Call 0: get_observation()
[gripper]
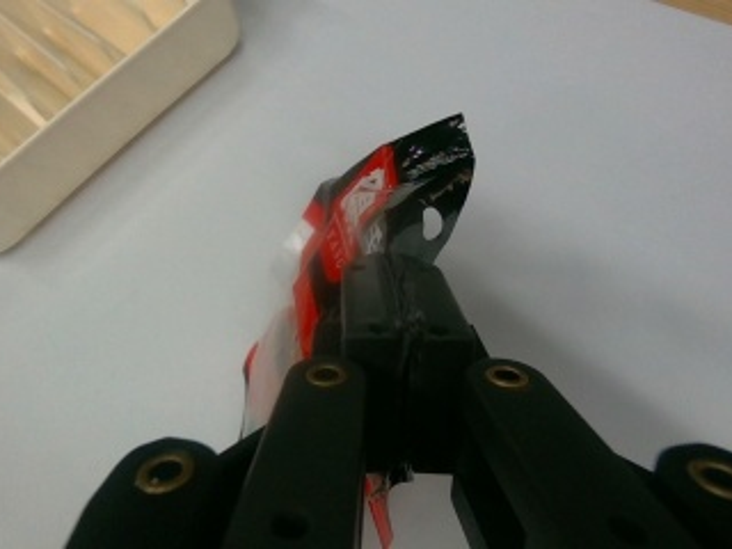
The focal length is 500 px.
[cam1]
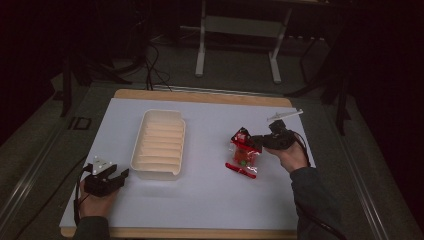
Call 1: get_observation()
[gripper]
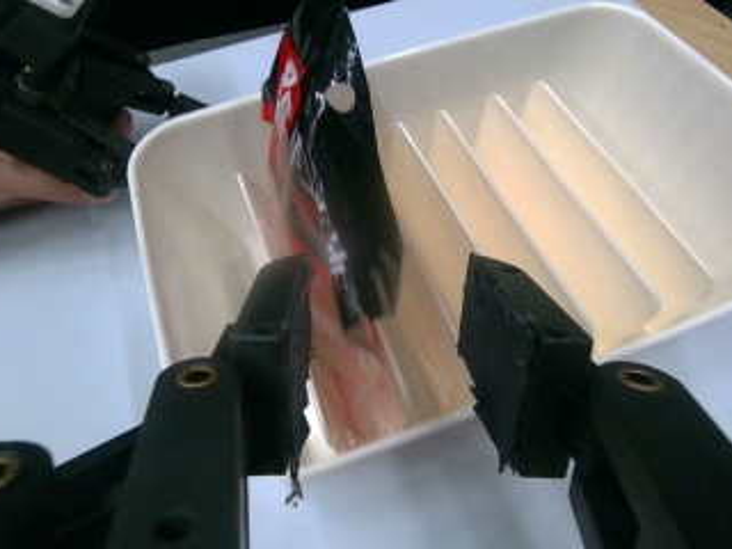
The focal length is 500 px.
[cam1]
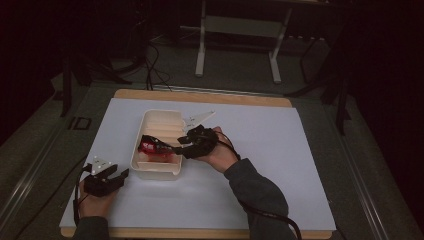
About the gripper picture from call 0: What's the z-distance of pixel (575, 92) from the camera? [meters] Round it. 0.27 m
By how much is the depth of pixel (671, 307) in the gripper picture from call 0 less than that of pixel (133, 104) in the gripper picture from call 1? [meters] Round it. 0.05 m
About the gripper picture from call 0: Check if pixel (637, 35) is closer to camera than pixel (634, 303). No
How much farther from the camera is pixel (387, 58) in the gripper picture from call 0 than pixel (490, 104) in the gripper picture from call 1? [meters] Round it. 0.05 m
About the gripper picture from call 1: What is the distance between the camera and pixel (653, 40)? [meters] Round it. 0.23 m
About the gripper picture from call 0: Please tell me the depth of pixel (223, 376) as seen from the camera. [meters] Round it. 0.23 m
